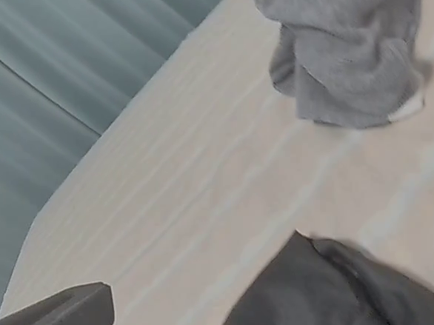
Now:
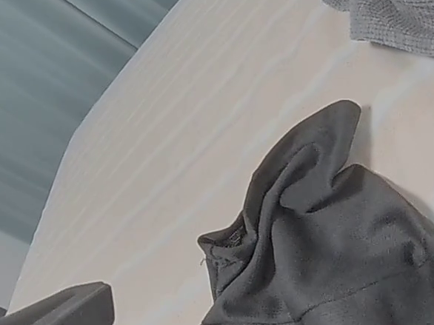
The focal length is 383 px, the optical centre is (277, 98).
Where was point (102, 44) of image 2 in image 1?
[66, 129]
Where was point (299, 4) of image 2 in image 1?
[256, 91]
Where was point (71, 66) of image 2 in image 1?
[34, 151]
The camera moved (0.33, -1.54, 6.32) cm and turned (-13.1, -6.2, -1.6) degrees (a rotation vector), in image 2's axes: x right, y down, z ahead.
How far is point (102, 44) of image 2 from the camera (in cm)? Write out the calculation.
Same point in image 1: (66, 129)
Lens distortion: too large to triangulate
Estimated depth ≈ 147.1 cm
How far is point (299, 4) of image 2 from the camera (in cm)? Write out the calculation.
Same point in image 1: (256, 91)
Lens distortion: small
Corrected for the turn = (256, 91) rotated by (13.1, 6.2, 1.6) degrees = (299, 1)
Shift in y = 1 - 4 = -3 px, too small to triangulate
Estimated depth ≈ 39.7 cm
